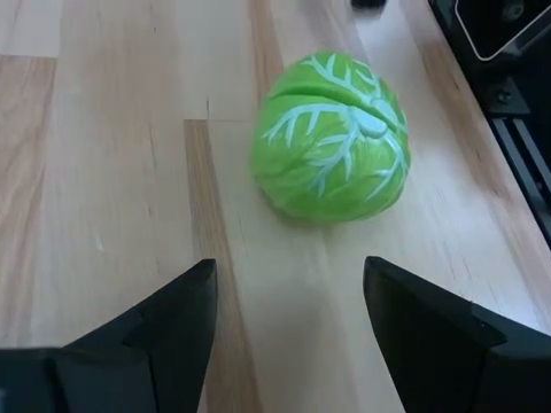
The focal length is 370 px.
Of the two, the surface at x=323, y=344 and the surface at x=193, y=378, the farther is the surface at x=323, y=344.
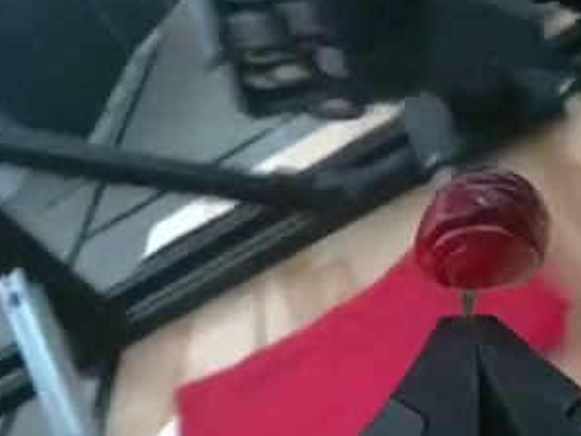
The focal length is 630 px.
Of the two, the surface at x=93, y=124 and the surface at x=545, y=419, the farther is the surface at x=93, y=124.
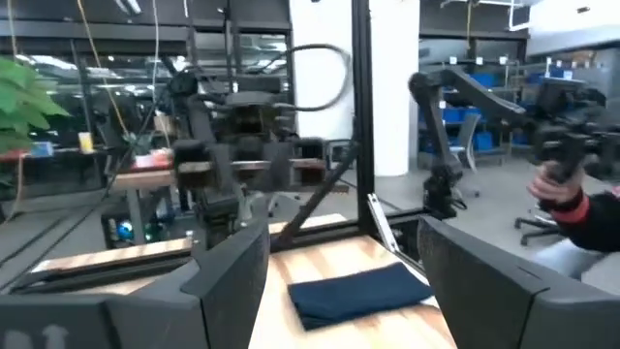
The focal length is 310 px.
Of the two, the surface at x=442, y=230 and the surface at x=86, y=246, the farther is the surface at x=86, y=246.
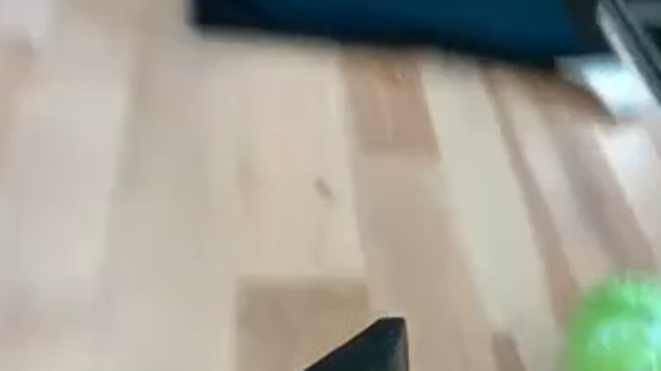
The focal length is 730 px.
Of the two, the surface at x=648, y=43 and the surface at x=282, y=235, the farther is the surface at x=648, y=43.
